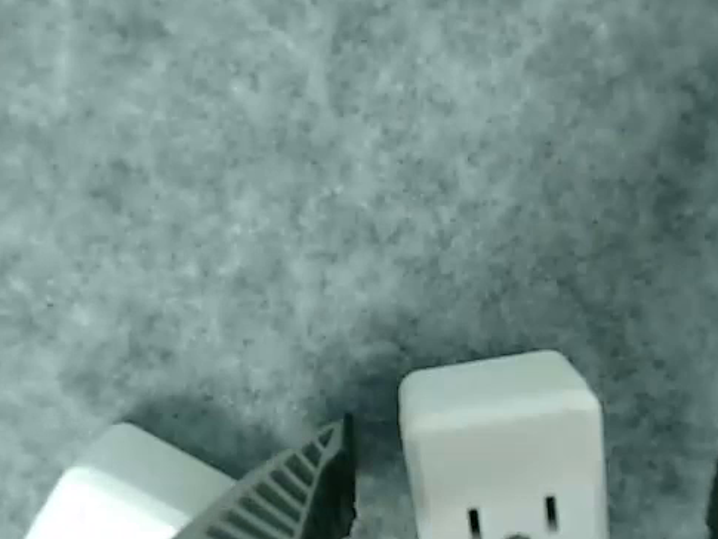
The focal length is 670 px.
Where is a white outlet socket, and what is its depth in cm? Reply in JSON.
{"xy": [505, 510], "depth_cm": 11.5}
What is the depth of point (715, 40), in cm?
11.1
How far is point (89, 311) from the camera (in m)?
0.121
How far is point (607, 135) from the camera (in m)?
0.114
